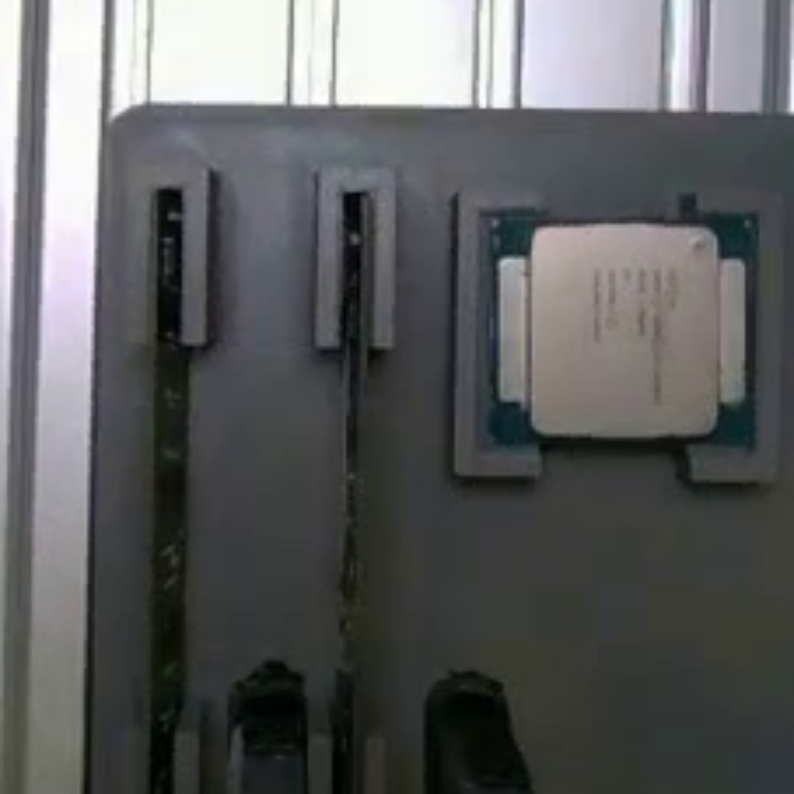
The square silver processor chip at pixel (x=624, y=295) is approximately 0.04 metres in width.
